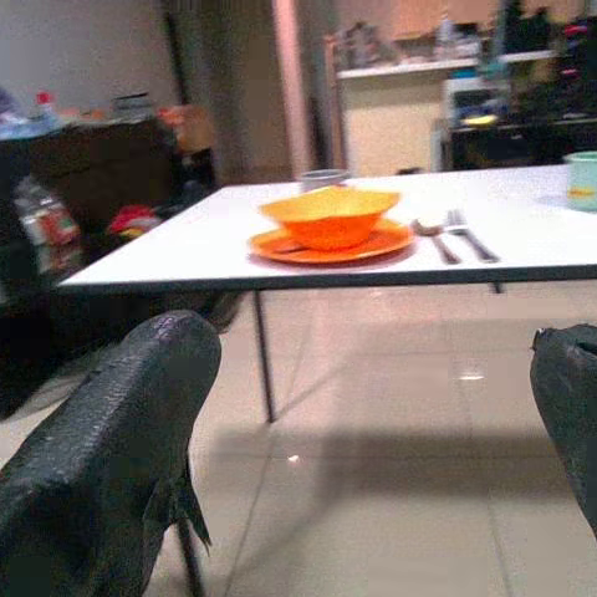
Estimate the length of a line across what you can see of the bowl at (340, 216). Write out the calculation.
Physical size ≈ 15.3 cm
Edge pixels: (284, 228), (392, 207)
Apparent size = sqrt((392 - 284)^2 + (228 - 207)^2) = 110 px
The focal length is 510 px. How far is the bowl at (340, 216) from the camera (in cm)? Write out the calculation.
Depth = focal length * physical size / apparent size = 510 * 15.3 / 110 = 70.9 cm
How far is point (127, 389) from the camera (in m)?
0.070
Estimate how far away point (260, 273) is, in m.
0.688
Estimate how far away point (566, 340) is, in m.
0.088
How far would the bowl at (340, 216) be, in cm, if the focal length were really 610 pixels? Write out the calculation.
Depth = focal length * physical size / apparent size = 610 * 15.3 / 110 = 84.8 cm
